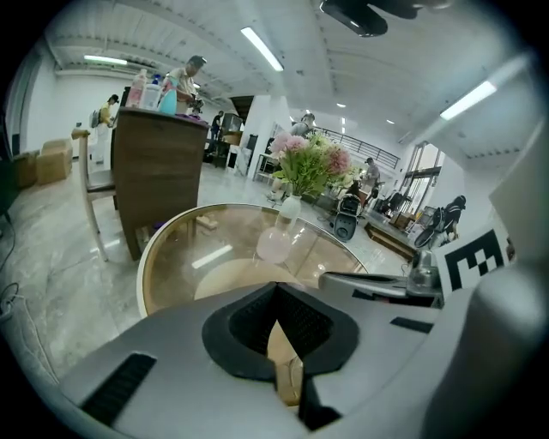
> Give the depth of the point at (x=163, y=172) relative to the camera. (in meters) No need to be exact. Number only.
0.5
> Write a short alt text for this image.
Wide-angle gripper view of flowers on a round table in a busy, brightly lit room.
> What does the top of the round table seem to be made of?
It seems to be made of glass.
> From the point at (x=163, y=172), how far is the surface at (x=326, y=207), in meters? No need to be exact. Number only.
3.1
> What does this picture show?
A fisheye view over a gripper shows a round glass table with a vase of pink flowers and greenery, a dark brown wooden-looking piece of furniture with bottles on top, and several people in a bright white room.
